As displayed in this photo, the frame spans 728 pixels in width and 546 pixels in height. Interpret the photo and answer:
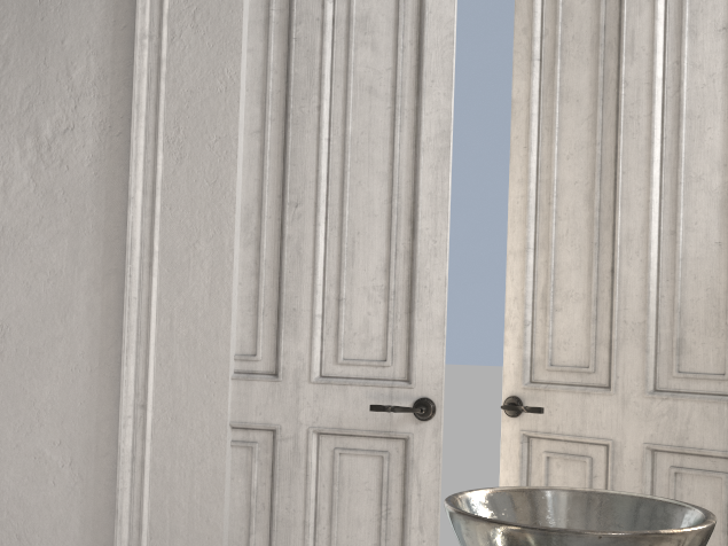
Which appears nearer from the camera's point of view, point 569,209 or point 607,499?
point 607,499

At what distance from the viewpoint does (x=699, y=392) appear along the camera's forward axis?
325 cm

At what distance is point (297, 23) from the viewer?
145 inches

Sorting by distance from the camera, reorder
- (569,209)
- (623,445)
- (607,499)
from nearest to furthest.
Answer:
1. (607,499)
2. (623,445)
3. (569,209)

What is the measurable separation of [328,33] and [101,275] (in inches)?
48.5

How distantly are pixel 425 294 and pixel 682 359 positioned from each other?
88 centimetres

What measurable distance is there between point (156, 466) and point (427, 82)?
169 cm

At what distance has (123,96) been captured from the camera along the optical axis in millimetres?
3874

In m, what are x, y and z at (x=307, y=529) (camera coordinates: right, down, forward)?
(-0.20, 0.90, 3.53)

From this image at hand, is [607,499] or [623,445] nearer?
[607,499]

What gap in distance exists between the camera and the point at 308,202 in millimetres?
3617

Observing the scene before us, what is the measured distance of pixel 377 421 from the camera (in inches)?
137

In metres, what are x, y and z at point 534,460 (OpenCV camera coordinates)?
(0.62, 0.68, 3.65)

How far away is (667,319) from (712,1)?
3.44 feet

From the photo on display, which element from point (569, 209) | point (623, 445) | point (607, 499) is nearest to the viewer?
point (607, 499)

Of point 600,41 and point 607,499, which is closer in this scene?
point 607,499

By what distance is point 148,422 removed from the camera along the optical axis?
12.2 ft

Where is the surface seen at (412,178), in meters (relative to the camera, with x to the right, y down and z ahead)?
(0.17, -0.33, 3.52)

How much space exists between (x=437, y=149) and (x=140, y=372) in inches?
53.6

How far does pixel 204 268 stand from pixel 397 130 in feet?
2.82

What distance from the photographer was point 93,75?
155 inches

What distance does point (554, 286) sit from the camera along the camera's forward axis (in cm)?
365

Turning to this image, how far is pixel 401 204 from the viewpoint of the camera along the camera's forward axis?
353 cm
